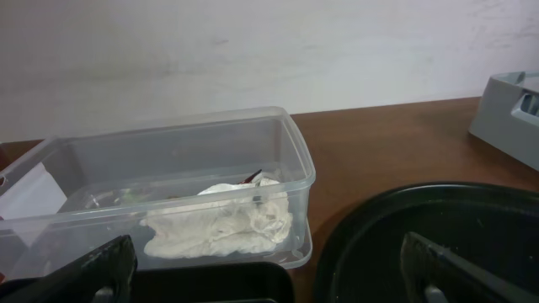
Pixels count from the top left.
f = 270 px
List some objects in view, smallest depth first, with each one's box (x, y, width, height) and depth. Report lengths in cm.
- black plastic tray: [0, 263, 294, 40], 24.4 cm
- white cloth: [141, 177, 151, 81], 29.8 cm
- black plastic tray: [314, 183, 225, 119], 30.3 cm
- white paper: [0, 163, 67, 84], 31.4 cm
- clear plastic container: [0, 108, 315, 171], 41.1 cm
- gray plastic box: [469, 72, 70, 98], 42.8 cm

